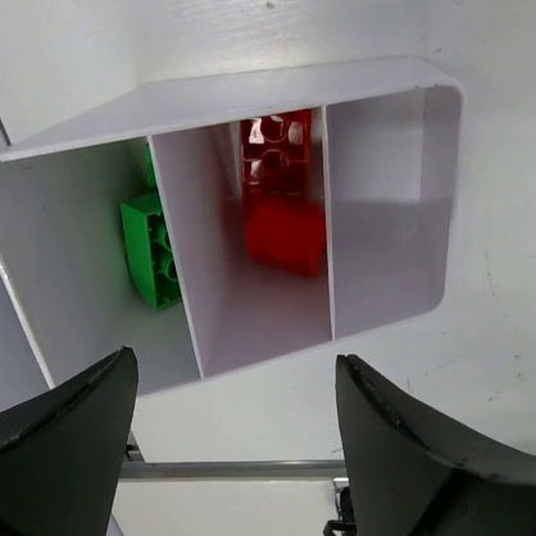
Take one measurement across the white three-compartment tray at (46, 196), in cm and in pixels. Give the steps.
Physical span ≈ 16.5 cm
Opposite edges: (3, 280), (457, 150)
Span in pixels = √((457 − 3)² + (280 − 150)²) = 472 px
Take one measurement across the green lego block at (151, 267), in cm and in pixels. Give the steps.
Physical span ≈ 5.1 cm
Opposite edges: (136, 198), (161, 308)
Span in pixels = √((161 − 136)² + (308 − 198)²) = 113 px
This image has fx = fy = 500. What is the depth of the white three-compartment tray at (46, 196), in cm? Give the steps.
Depth = focal length × physical span ÷ span in pixels = 500 × 16.5 ÷ 472 = 17.5 cm
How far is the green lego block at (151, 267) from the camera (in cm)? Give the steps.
Depth = focal length × physical span ÷ span in pixels = 500 × 5.1 ÷ 113 = 22.6 cm
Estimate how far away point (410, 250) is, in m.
0.260
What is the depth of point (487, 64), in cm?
22.3
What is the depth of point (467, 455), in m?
0.075
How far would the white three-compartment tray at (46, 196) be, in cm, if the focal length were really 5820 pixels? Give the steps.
Depth = focal length × physical span ÷ span in pixels = 5820 × 16.5 ÷ 472 = 203.5 cm
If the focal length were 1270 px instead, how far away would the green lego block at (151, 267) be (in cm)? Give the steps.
Depth = focal length × physical span ÷ span in pixels = 1270 × 5.1 ÷ 113 = 57.3 cm
